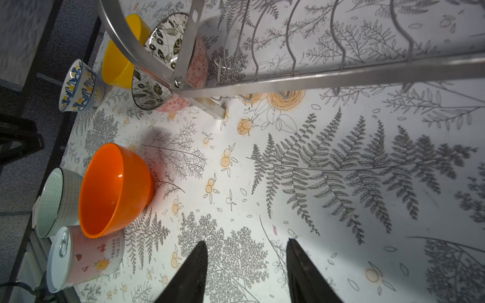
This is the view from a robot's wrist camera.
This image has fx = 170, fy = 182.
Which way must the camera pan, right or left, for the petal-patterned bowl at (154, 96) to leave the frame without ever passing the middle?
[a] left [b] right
[b]
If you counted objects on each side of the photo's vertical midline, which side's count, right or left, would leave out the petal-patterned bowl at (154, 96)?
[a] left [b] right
[b]
